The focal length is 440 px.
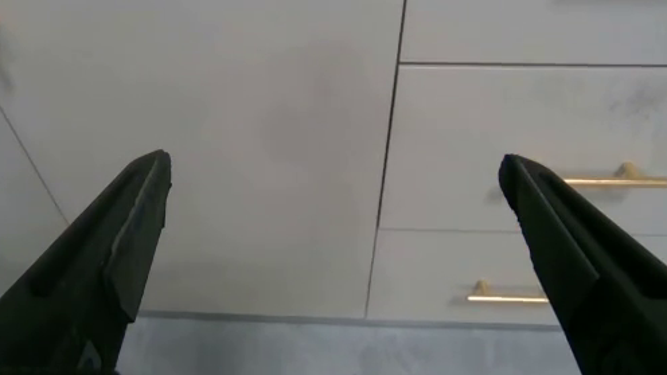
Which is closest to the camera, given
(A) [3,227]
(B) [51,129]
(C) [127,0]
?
(C) [127,0]

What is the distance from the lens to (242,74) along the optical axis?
413mm

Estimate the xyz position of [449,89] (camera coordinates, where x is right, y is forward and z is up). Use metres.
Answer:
(0.110, 0.428, 0.094)

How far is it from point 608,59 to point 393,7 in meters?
0.203

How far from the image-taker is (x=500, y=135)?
0.469 meters

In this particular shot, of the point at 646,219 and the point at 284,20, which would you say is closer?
the point at 284,20

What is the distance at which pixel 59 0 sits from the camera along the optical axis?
35.5 cm

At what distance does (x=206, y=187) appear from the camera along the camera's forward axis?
53.3 cm

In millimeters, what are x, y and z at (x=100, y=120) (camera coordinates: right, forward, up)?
(-248, 454, 72)

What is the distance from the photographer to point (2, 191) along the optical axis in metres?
0.535

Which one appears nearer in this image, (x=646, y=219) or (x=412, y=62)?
(x=412, y=62)

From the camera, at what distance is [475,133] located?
1.536 ft

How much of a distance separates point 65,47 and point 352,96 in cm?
27.2

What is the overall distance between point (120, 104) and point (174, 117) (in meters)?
0.055

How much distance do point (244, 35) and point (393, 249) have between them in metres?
0.366

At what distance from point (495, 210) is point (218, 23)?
39.0cm

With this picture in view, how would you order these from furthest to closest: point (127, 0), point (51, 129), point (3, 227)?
point (3, 227)
point (51, 129)
point (127, 0)

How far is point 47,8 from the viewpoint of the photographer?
0.360 m

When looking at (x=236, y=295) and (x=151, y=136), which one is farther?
(x=236, y=295)

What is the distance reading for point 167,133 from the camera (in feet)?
1.534

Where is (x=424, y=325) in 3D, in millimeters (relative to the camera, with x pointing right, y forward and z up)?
(152, 766, -234)

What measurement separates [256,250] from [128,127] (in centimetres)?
26.2

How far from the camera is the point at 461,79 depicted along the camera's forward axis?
0.419 m
